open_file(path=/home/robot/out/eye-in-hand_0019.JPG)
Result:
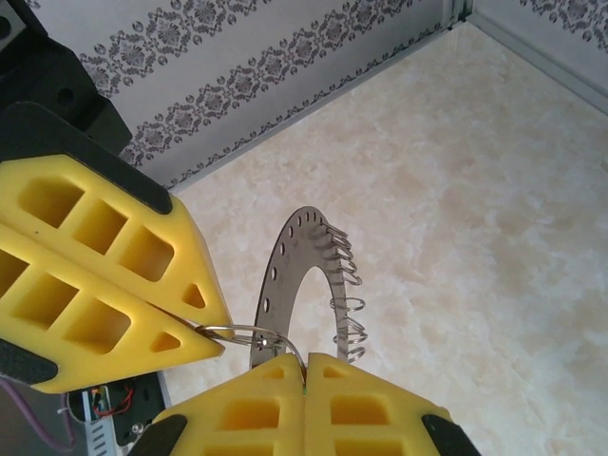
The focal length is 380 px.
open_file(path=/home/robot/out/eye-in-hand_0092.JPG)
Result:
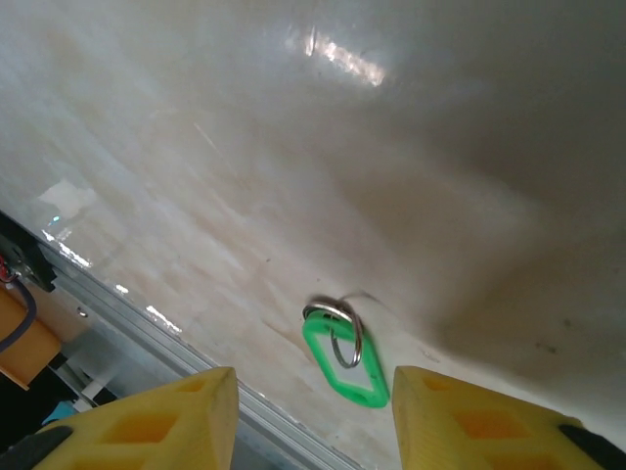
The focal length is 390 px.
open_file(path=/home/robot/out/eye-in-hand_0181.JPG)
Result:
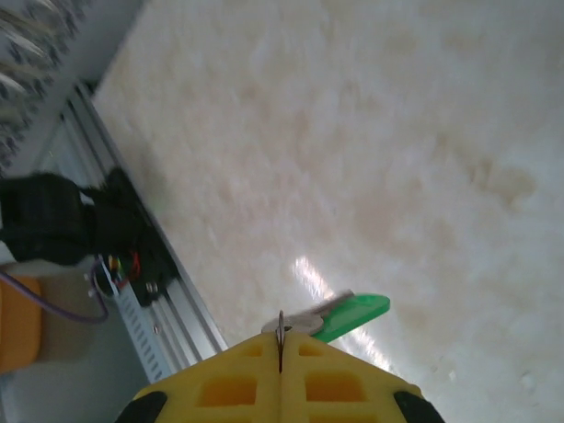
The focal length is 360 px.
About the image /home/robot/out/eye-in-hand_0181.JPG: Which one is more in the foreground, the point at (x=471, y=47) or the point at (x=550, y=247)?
the point at (x=550, y=247)
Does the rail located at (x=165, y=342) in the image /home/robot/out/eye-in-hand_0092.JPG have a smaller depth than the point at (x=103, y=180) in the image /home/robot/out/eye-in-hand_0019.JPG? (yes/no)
no
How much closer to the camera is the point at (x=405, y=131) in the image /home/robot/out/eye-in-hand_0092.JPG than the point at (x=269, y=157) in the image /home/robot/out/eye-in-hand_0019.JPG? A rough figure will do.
578 millimeters
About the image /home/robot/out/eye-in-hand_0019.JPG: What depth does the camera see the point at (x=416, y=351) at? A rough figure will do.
438 millimeters
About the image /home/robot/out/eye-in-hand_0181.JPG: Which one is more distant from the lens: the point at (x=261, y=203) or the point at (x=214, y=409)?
the point at (x=261, y=203)
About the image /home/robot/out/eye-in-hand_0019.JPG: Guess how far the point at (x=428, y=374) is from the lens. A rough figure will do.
423 millimeters
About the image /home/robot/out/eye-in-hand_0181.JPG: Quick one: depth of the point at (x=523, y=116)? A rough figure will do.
246 millimeters
